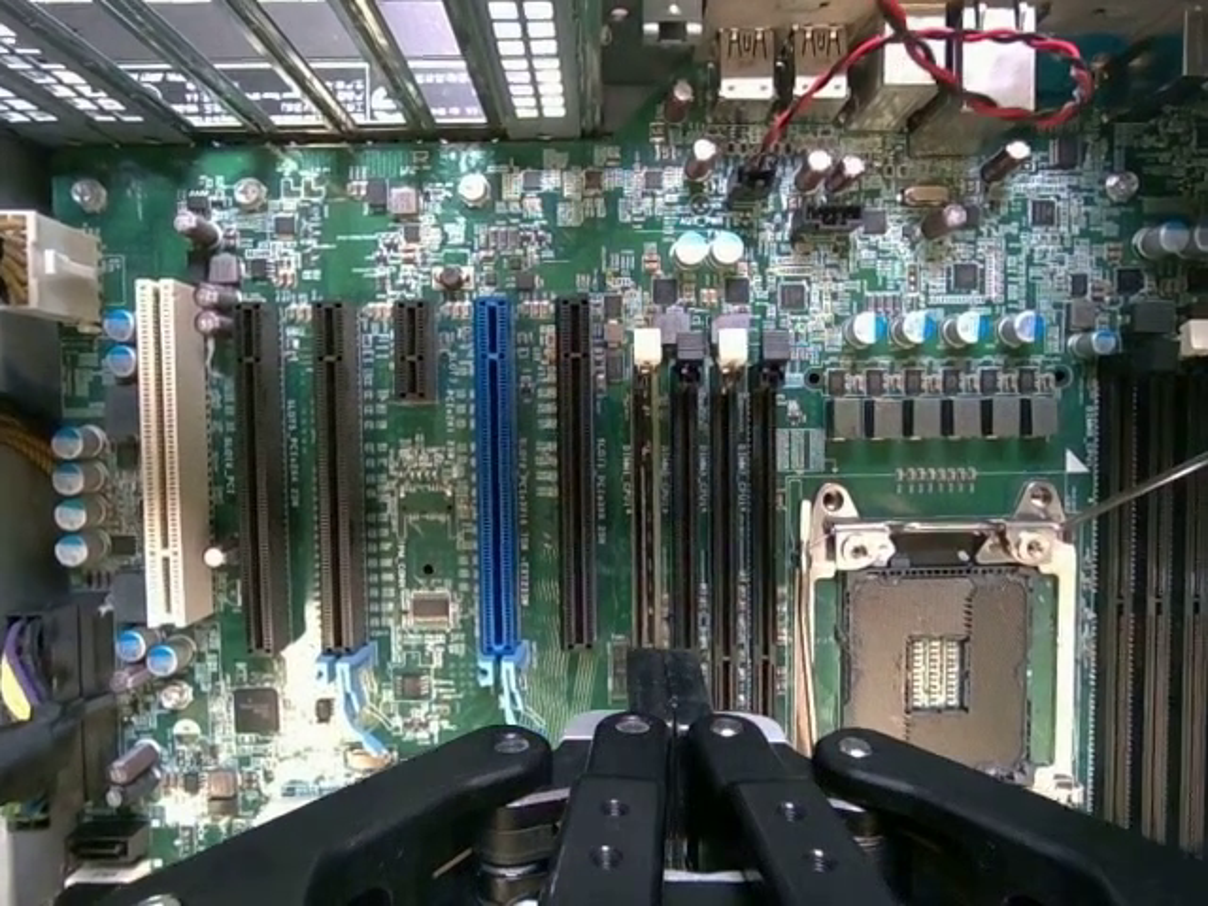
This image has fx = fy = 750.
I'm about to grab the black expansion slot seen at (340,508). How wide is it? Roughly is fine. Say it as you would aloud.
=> one centimetre
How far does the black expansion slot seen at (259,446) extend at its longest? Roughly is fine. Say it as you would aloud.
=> nine centimetres
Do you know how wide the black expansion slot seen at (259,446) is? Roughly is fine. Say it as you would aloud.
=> one centimetre
